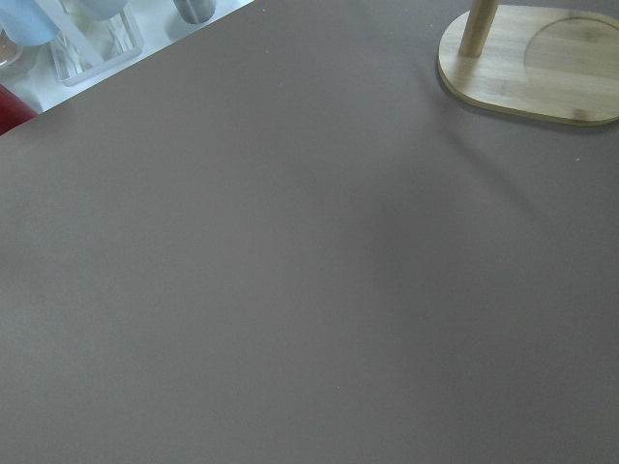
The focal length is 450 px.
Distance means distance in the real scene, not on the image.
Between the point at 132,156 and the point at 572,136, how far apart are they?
480mm

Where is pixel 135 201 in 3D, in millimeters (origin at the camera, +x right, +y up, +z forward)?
(-195, 37, 503)

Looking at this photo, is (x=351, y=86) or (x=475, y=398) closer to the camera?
(x=475, y=398)

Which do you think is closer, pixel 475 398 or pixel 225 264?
pixel 475 398

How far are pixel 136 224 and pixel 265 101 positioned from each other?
201 mm

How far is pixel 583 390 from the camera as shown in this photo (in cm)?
39.8

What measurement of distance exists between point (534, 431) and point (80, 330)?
0.448 m

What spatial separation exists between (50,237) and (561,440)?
550mm

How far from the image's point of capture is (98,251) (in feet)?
1.612

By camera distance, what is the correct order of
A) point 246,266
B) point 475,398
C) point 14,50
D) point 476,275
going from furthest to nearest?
1. point 14,50
2. point 246,266
3. point 476,275
4. point 475,398

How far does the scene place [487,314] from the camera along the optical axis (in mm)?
425

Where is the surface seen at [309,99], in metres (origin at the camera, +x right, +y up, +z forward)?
(0.000, 0.155, 0.513)

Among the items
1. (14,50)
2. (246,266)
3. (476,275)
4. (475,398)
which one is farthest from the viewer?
(14,50)

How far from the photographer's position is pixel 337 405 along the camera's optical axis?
418 millimetres

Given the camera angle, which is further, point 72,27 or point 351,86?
point 72,27

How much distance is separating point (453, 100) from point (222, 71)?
269 millimetres

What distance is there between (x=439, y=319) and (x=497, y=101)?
23.8 cm

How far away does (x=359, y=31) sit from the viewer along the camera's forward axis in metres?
0.531

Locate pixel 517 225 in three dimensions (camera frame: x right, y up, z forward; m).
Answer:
(0.206, 0.009, 0.445)

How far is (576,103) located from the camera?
1.524ft

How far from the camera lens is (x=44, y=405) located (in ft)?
1.481

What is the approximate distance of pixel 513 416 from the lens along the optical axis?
0.398 m

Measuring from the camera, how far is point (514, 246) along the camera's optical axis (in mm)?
440
